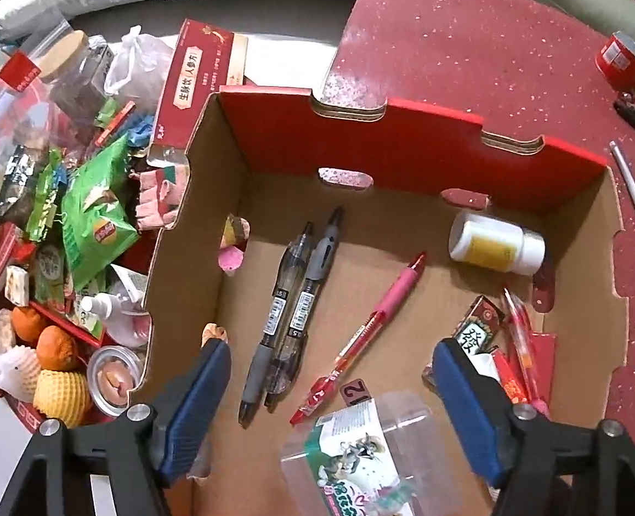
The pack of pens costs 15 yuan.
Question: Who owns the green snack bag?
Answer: I can't tell from the photo who it belongs to.

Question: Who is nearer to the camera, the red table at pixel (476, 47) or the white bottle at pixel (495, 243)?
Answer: the white bottle

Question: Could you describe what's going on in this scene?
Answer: A gripper with blue pads is reaching over an open cardboard box that holds pens, a small white bottle, a clear plastic container and a few other small items. To the left is a cluttered pile of snack packets, fruit in foam netting, jars and bags. A speckled red surface fills the upper right.

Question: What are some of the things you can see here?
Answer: Pens, a white bottle, a cardboard box, a clear plastic container, snack packets, orange fruit and a jar.

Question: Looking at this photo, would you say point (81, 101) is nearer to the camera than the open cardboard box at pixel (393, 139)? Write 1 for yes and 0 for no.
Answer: 0

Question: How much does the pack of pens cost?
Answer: The pack of pens costs 15 yuan.

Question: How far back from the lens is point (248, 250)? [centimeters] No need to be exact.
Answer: ~23 centimetres

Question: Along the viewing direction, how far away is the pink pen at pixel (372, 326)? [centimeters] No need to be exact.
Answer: ~21 centimetres

